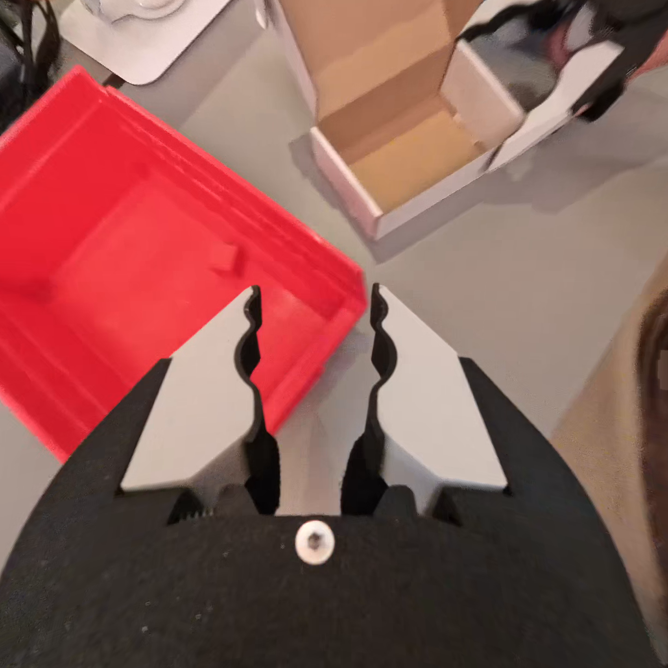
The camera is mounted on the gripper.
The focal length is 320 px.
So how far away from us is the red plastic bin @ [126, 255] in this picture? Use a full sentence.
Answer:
From the look of it, the red plastic bin @ [126, 255] is 12.4 inches from the camera.
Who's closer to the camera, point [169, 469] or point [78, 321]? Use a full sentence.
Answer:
Comparing point [169, 469] with point [78, 321], the nearer to the camera is point [169, 469].
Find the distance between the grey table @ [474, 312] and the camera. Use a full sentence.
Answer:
In camera coordinates, the grey table @ [474, 312] has a depth of 11.9 inches.
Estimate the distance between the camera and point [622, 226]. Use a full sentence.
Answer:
Measured from the camera, point [622, 226] is 12.2 inches away.
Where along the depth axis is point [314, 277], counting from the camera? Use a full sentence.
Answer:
Measured from the camera, point [314, 277] is 10.7 inches away.
